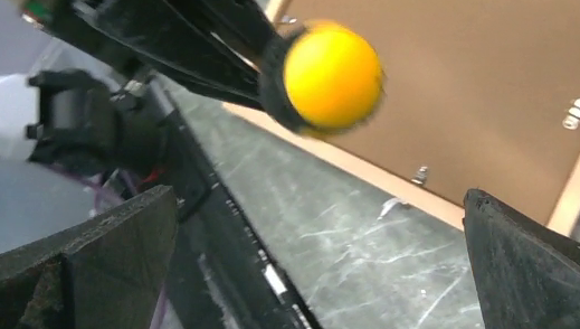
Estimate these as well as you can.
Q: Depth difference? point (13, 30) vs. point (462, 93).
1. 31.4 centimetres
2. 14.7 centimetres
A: 1
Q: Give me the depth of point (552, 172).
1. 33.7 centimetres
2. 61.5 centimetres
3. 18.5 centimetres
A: 1
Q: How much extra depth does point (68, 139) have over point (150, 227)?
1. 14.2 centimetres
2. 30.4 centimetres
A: 2
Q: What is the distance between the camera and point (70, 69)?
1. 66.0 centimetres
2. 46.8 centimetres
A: 2
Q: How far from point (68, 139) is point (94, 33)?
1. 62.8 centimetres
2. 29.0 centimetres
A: 2
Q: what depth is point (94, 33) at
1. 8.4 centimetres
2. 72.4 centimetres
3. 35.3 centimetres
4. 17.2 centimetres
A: 4
